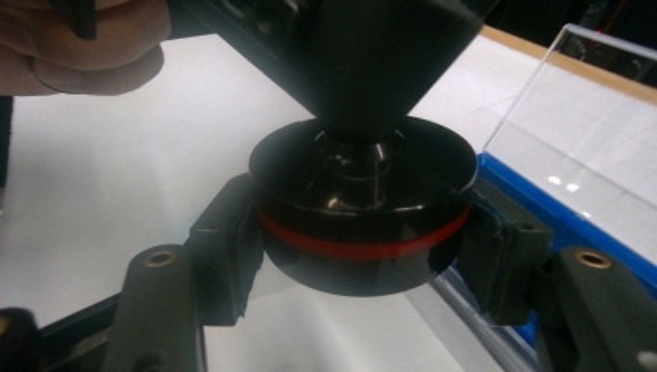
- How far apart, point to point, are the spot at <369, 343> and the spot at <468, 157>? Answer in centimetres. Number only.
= 10.0
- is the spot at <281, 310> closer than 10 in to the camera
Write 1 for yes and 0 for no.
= 1
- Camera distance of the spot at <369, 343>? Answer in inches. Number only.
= 5.7
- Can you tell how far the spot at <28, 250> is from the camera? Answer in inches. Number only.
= 6.8
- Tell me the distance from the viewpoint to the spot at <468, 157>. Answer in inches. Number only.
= 3.1
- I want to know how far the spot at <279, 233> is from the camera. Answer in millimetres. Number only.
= 78
